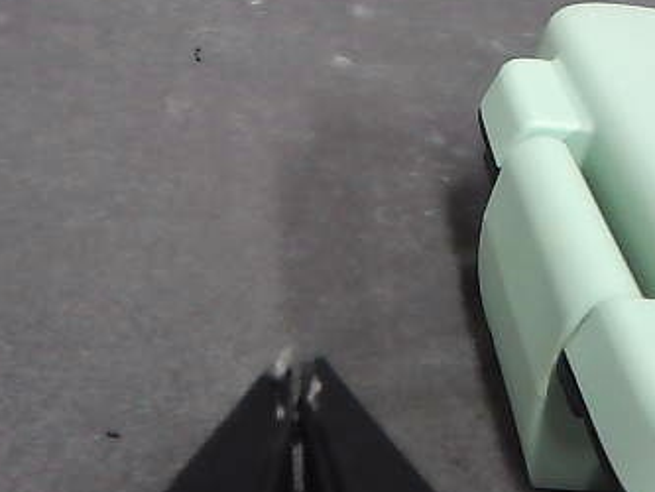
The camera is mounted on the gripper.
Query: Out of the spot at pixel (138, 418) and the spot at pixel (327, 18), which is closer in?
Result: spot at pixel (138, 418)
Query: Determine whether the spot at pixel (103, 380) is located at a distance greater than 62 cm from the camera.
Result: No
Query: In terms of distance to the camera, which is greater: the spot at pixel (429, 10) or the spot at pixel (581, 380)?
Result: spot at pixel (429, 10)
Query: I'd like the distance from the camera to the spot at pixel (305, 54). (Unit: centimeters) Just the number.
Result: 46.1
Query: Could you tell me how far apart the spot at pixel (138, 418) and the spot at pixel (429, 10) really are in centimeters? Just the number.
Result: 35.4
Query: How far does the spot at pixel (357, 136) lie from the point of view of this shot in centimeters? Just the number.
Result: 40.1
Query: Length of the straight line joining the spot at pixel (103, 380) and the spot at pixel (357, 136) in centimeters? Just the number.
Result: 18.0
